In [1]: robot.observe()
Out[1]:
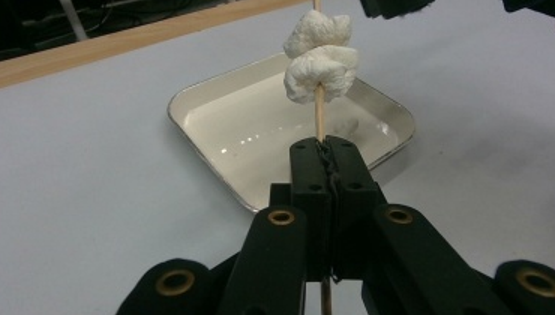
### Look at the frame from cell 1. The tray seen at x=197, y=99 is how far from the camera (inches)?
I'd estimate 10.9 inches.

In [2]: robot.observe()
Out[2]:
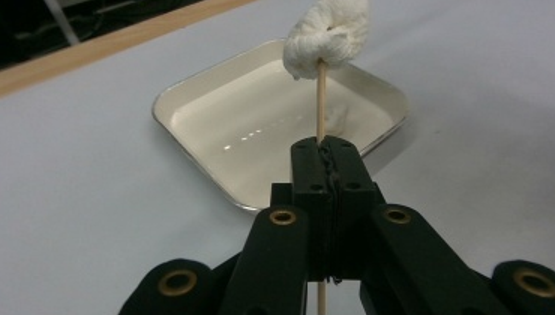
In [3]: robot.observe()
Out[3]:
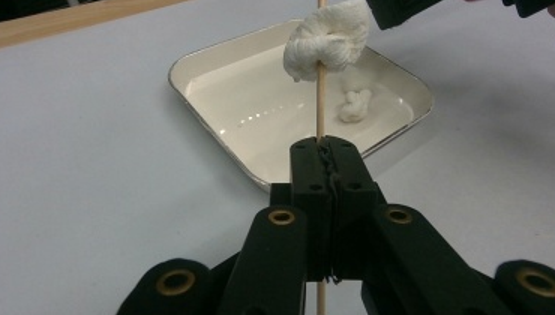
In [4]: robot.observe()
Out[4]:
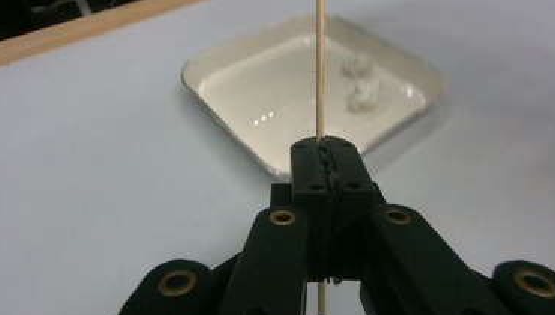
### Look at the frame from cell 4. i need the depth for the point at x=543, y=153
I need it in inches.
Depth: 7.9 inches.

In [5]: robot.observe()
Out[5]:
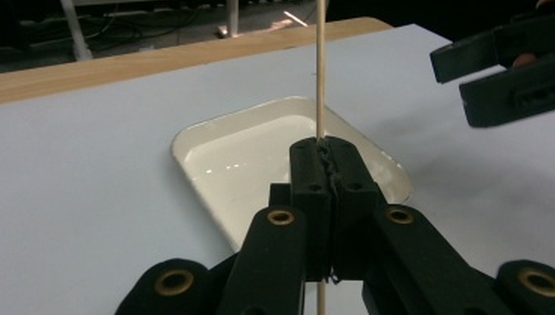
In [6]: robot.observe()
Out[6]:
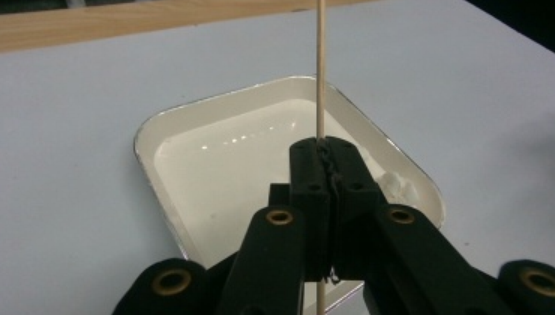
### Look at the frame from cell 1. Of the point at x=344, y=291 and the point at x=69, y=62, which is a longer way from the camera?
The point at x=69, y=62 sits farther back.

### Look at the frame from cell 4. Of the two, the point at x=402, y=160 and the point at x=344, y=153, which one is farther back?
The point at x=402, y=160, by depth.

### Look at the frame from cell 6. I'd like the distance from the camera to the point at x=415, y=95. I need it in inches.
Looks like 11.5 inches.

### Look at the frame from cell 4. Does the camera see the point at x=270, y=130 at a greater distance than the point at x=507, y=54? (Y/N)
N

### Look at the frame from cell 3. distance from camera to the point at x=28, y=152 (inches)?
Estimated at 8.4 inches.

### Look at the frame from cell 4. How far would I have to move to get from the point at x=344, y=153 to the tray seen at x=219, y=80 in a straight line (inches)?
The distance is about 7.5 inches.

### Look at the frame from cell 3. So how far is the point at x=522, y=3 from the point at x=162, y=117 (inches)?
About 9.2 inches, straight-line.

